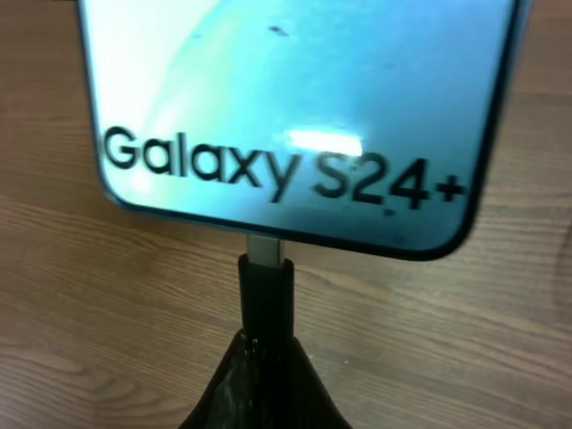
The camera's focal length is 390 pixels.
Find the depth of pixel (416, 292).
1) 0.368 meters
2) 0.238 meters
1
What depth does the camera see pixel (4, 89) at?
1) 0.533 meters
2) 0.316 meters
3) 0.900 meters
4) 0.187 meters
1
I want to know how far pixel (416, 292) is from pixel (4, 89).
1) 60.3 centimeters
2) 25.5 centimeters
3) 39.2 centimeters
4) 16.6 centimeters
1
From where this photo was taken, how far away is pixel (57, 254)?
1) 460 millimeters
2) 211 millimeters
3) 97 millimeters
1
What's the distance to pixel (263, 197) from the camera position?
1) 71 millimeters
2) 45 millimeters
1
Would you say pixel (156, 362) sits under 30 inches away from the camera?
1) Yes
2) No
1
